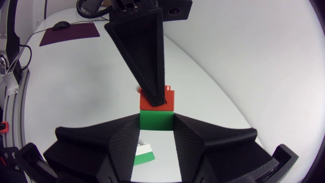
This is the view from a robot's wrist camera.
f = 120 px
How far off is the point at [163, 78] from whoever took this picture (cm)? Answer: Approximately 10 cm.
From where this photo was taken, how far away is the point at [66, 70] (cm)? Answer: 30 cm, roughly.
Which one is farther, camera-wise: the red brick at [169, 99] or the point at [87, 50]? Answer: It's the point at [87, 50].
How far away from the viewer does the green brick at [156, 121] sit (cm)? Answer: Maybe 11 cm.
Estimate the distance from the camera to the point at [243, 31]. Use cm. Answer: It's roughly 44 cm from the lens.
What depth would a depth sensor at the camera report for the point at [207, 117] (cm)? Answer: About 40 cm from the camera.
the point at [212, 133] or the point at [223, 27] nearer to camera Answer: The point at [212, 133] is closer to the camera.
